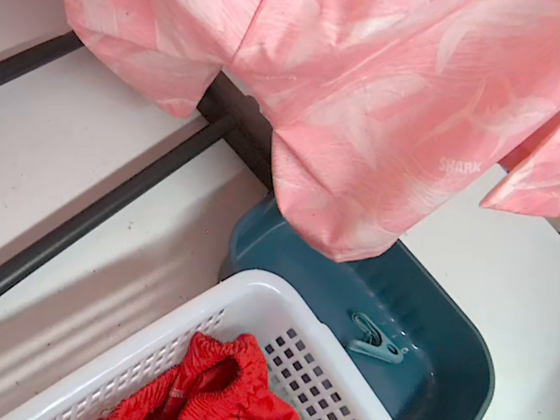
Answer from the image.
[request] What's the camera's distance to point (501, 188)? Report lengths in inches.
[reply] 15.2 in.
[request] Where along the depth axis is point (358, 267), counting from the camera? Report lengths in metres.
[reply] 0.581 m.
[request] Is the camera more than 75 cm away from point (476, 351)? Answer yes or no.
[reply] No.
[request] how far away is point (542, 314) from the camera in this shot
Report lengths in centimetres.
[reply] 69.0 cm.
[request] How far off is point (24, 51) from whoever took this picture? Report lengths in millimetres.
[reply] 520 mm.
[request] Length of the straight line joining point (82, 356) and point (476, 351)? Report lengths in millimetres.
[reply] 344 mm.
